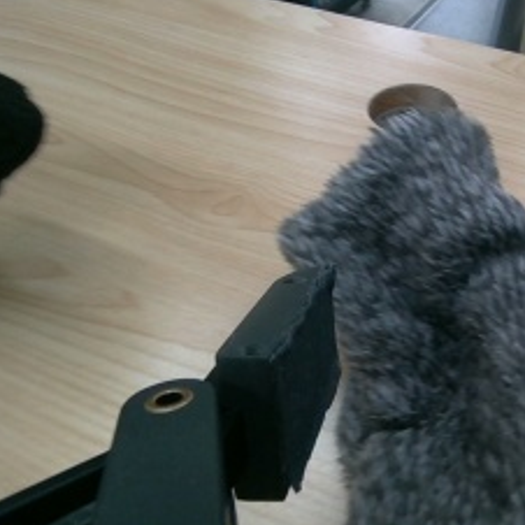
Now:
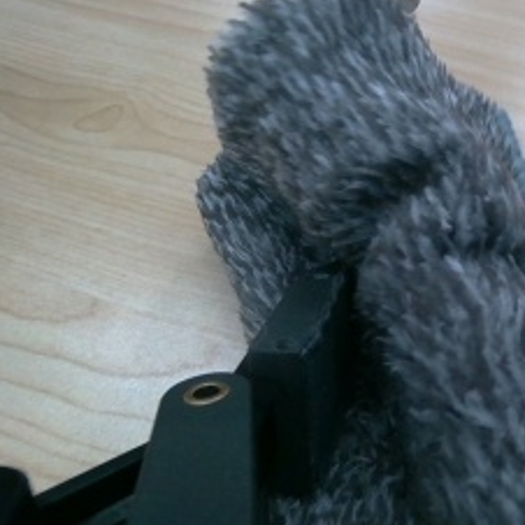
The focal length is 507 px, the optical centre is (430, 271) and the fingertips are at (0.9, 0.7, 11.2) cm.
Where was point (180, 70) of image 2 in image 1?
[282, 169]
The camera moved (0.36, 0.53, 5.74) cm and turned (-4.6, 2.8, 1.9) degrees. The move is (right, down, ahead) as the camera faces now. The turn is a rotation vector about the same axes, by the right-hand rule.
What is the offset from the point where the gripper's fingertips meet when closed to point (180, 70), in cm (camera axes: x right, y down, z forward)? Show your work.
Same point in image 1: (282, 169)
Lens distortion: small
Without the rotation = (282, 169) rotated by (4.6, -2.8, -1.9) degrees = (247, 129)
Disparity in x = 247 − 180 = 67 px
Pixels from centre = 247 − 430 = -183 px
Depth = (focal length × move right − pixels from centre × move ahead) ÷ disparity = (507 × 0.36 − (-183) × 5.74) ÷ 67 = (182.52 − (-1050.42)) ÷ 67 = 1232.94 ÷ 67 = 18.4 cm
Right of the camera ≈ -9.2 cm
Down from the camera ≈ -7.4 cm
From the fingertips = (right, down, depth) − fingertips = (-9.2, -7.4, 18.4) − (0.9, 0.7, 11.2) = (-10.1, -8.1, 7.2) cm
Is that point where the fingertips would close? no
